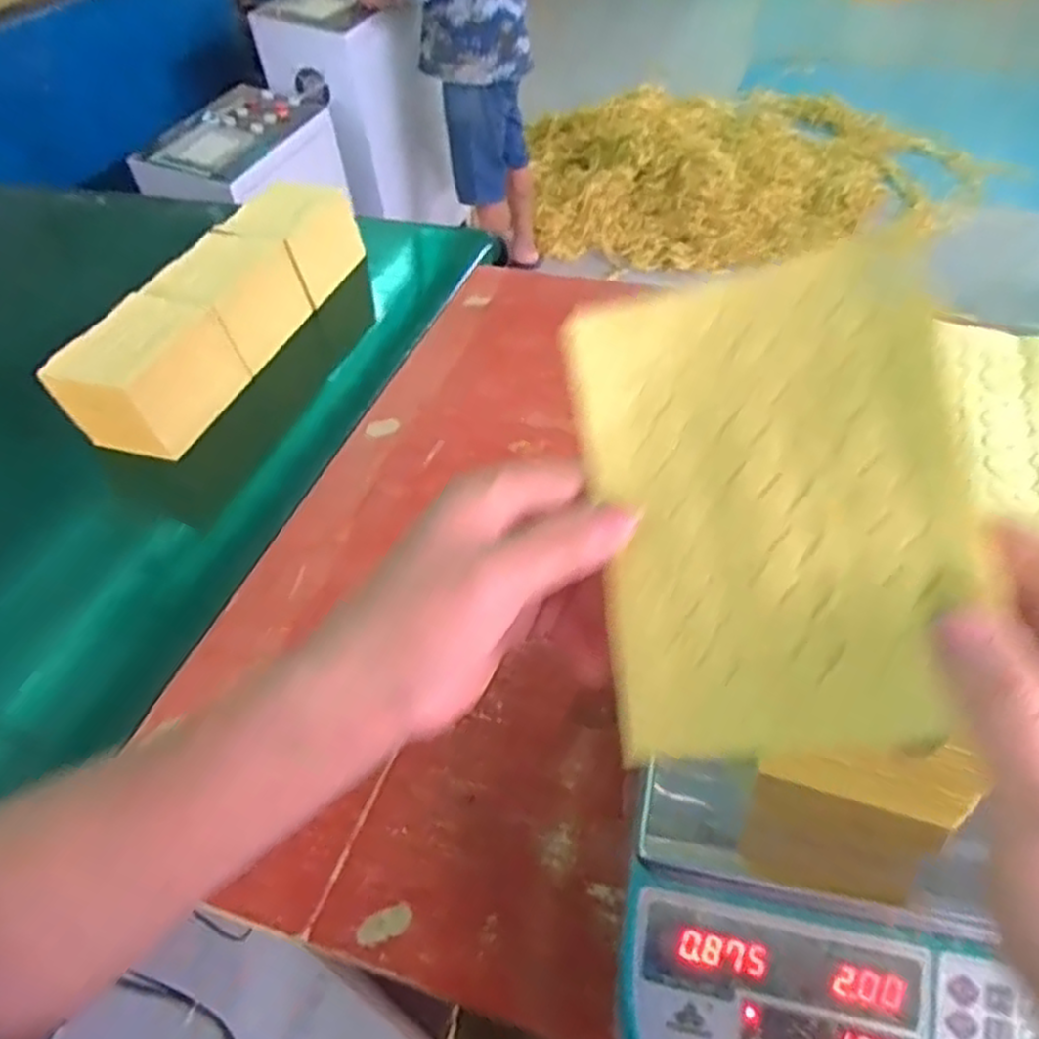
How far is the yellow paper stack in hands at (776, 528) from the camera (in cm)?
24.4
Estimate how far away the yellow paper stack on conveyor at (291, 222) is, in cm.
106.3
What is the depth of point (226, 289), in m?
0.901
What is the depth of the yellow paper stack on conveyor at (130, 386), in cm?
86.6
